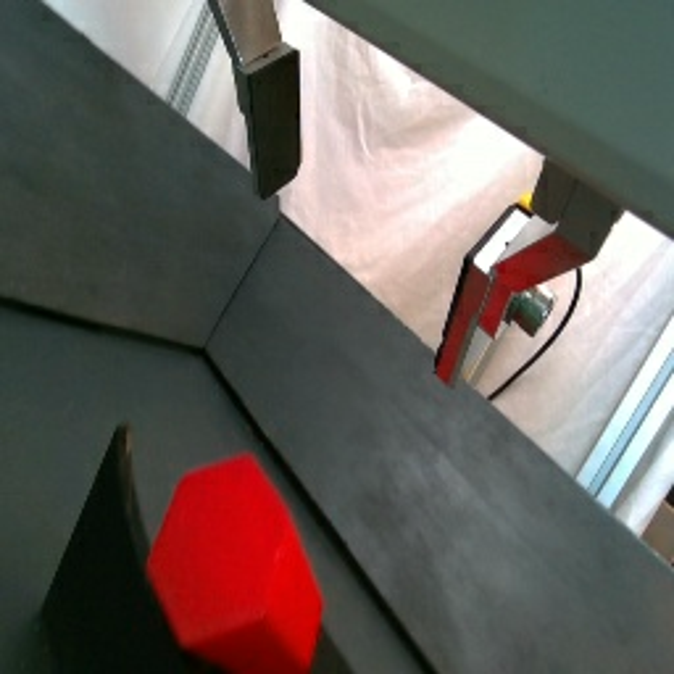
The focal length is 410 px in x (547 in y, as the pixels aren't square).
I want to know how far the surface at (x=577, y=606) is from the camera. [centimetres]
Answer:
32.9cm
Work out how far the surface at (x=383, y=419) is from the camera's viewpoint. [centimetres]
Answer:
42.1cm
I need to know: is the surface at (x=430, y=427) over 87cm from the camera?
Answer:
no
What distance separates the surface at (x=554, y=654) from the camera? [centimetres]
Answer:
31.1cm
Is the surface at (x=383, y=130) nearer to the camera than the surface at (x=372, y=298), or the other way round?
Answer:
the surface at (x=372, y=298)
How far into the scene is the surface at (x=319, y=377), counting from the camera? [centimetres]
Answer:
44.9cm
